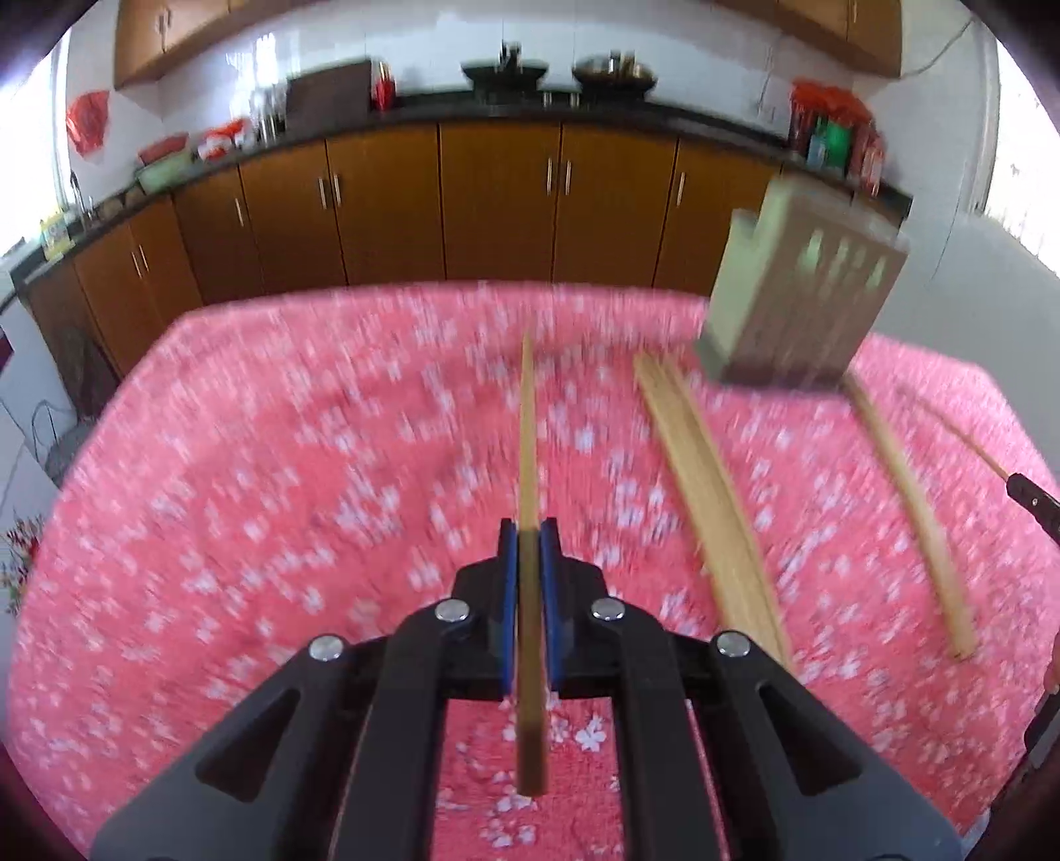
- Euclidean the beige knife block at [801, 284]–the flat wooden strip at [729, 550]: 16.3cm
